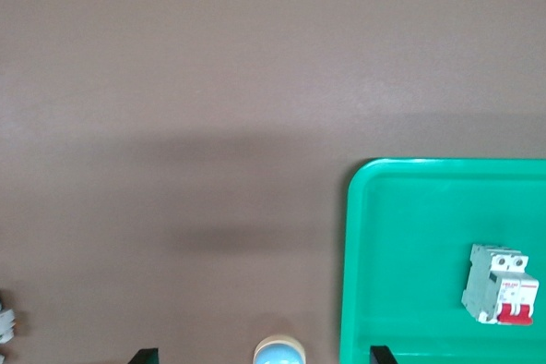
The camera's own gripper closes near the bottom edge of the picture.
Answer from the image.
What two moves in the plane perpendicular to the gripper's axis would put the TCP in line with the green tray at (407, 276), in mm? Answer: 150 mm to the right / 30 mm down
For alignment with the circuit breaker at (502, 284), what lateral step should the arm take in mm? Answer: 217 mm to the right
